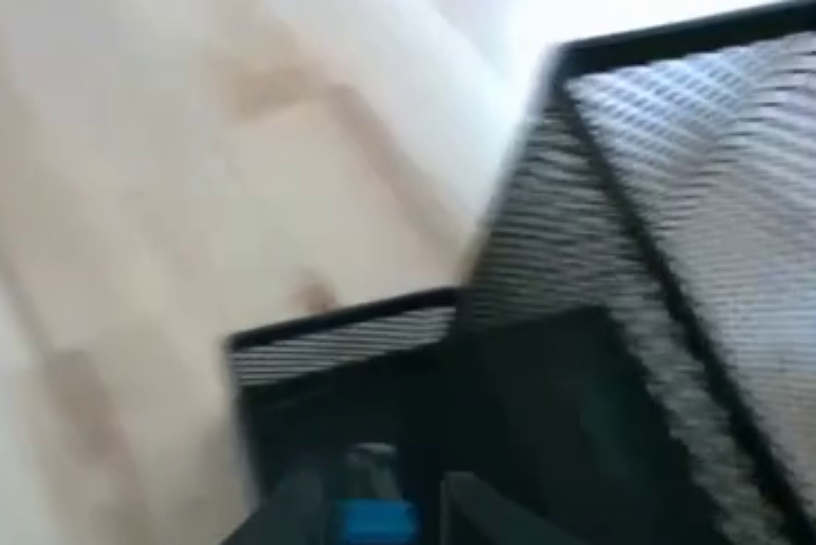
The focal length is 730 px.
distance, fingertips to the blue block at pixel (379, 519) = 61 mm
